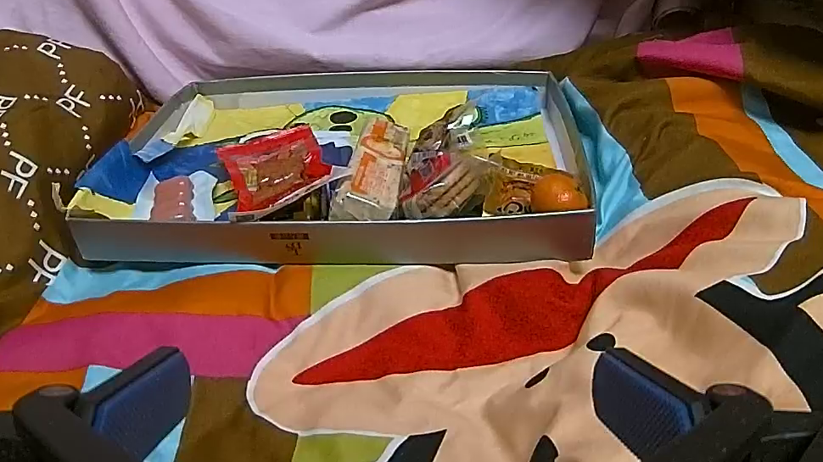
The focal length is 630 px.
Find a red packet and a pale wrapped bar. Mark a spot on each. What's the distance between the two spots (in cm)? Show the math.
Red packet: at (271, 164), depth ≈ 45.2 cm
Pale wrapped bar: at (375, 178), depth ≈ 39.3 cm
Difference in the image plane ≈ 7.8 cm
Depth difference = 45.2 − 39.3 = 5.9 cm
Distance = √(difference in the image plane² + depth difference²) = √(7.8² + 5.9²) = 9.8 cm
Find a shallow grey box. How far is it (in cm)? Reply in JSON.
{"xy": [184, 242], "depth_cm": 39.0}
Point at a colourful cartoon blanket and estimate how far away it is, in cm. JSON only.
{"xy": [557, 334], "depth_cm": 32.5}
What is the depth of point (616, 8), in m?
0.64
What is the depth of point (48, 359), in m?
0.32
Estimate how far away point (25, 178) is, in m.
0.41
